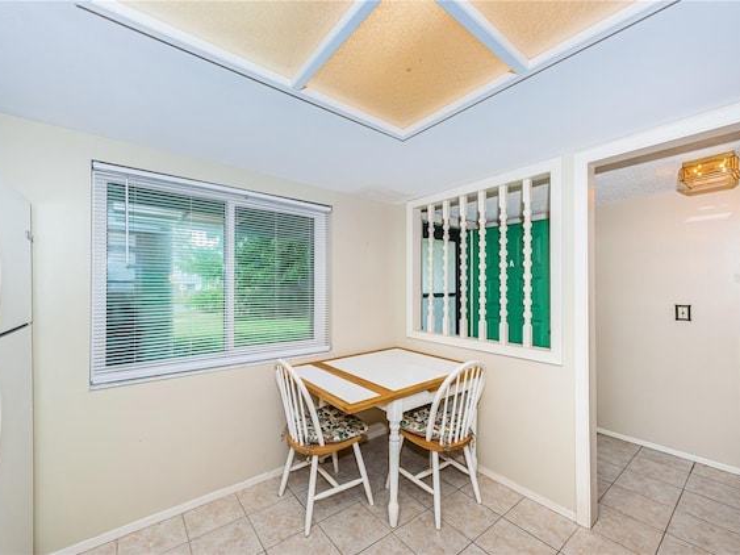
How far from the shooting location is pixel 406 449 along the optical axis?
2.68 meters

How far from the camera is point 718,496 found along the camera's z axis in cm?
211

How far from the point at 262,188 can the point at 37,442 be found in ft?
5.97

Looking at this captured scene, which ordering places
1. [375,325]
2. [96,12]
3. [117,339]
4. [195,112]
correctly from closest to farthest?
[96,12]
[195,112]
[117,339]
[375,325]

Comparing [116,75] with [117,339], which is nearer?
[116,75]

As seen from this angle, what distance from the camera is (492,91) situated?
1.31 meters

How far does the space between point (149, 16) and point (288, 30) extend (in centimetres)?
42

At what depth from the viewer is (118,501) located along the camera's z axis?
5.53 ft

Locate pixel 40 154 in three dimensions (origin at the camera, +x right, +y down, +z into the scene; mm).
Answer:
(-1638, -609, 1528)

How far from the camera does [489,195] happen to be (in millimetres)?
2588

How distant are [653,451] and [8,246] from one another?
14.0ft

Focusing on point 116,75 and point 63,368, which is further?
point 63,368

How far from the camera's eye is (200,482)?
195 cm

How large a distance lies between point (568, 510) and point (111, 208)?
10.3ft

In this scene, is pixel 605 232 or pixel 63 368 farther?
pixel 605 232

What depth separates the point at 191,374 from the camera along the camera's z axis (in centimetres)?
193

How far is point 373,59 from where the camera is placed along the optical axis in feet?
3.91

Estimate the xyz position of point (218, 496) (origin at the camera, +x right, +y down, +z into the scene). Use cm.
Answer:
(-97, 139, 201)

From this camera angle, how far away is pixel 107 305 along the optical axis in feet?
5.64

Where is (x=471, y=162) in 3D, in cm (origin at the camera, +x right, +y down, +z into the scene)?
(65, -75, 210)

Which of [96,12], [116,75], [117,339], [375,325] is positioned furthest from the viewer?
[375,325]

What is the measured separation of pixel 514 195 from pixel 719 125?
1.34 m

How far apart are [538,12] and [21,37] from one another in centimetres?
164
